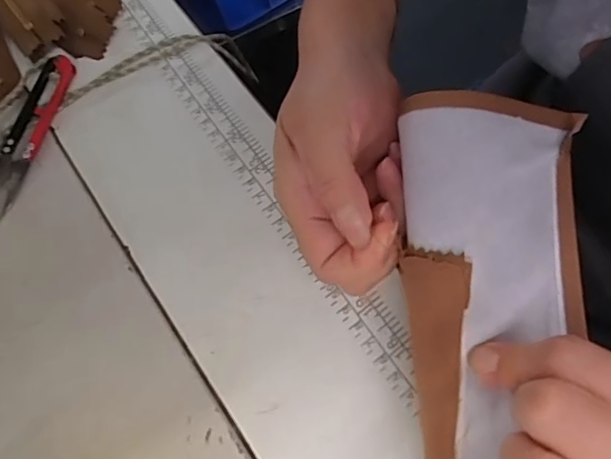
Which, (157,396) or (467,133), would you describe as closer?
(467,133)

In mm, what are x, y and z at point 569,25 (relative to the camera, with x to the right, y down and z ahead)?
(138, -106, 247)

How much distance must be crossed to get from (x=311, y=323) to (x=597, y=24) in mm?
208

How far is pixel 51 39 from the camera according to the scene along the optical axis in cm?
31.9

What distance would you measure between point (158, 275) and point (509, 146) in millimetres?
193

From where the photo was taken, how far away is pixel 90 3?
327mm

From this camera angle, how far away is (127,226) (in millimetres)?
294

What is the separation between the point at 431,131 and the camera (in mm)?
230

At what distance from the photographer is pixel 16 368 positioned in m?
0.275

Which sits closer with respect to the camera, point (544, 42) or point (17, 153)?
point (544, 42)

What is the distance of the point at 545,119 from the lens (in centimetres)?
23.3

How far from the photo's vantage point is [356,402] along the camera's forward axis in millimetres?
261

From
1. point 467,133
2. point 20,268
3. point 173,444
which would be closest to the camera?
point 467,133

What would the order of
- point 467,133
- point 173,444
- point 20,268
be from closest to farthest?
point 467,133
point 173,444
point 20,268

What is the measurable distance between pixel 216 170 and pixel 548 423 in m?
0.209

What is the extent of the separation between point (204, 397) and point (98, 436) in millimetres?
52

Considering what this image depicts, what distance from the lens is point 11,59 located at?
1.065 feet

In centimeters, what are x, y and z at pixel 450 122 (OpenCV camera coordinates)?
(6.6, -4.9, 22.5)

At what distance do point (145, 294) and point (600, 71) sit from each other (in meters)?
0.262

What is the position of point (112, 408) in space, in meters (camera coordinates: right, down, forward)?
(-0.094, 0.086, 0.267)

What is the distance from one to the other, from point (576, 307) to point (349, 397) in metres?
0.115

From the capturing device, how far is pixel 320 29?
0.266m
